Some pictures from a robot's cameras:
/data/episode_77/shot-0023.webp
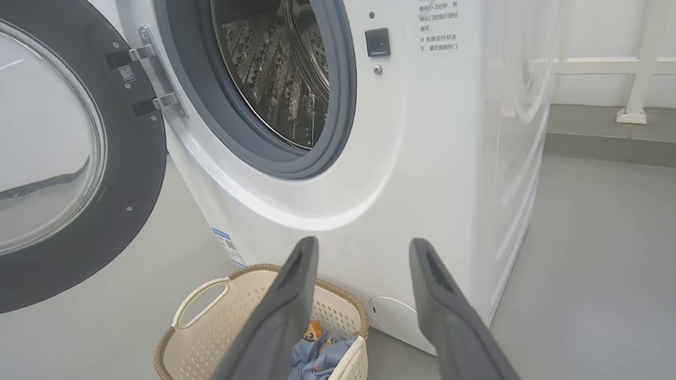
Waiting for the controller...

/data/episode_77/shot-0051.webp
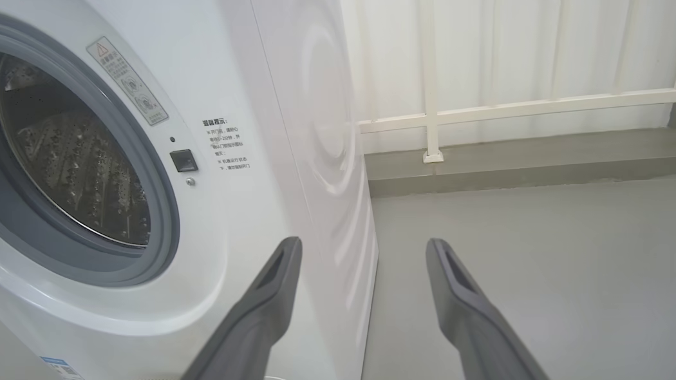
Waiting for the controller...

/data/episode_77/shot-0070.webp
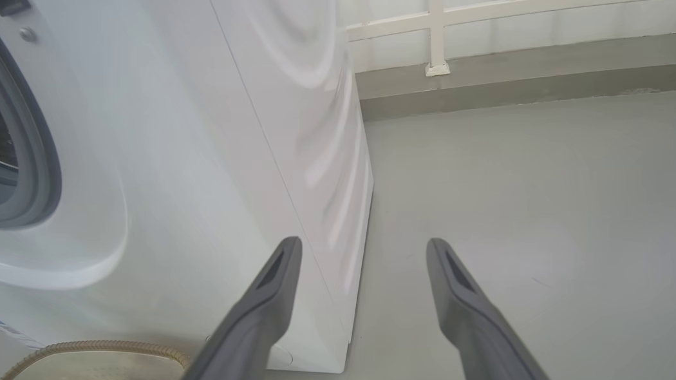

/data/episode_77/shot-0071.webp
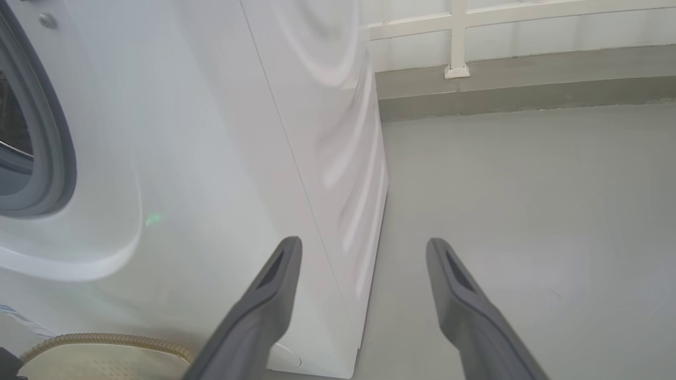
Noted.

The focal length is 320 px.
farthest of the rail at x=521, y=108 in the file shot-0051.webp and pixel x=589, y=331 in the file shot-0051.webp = The rail at x=521, y=108 in the file shot-0051.webp.
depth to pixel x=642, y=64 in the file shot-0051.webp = 36 inches.
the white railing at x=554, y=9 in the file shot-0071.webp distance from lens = 33 inches.
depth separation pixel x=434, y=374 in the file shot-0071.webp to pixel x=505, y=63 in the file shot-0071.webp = 24 inches.
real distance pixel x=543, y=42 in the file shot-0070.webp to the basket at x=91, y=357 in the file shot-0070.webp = 53 inches.
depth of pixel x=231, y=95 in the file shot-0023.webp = 22 inches.
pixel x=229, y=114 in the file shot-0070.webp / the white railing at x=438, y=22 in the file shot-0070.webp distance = 36 inches.
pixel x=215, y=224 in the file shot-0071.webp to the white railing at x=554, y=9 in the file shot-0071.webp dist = 41 inches.
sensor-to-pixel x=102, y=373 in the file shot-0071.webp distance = 16 inches.
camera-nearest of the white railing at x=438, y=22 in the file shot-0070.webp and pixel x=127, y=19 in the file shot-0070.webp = Pixel x=127, y=19 in the file shot-0070.webp.
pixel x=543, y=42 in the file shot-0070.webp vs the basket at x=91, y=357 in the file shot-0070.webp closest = The basket at x=91, y=357 in the file shot-0070.webp.
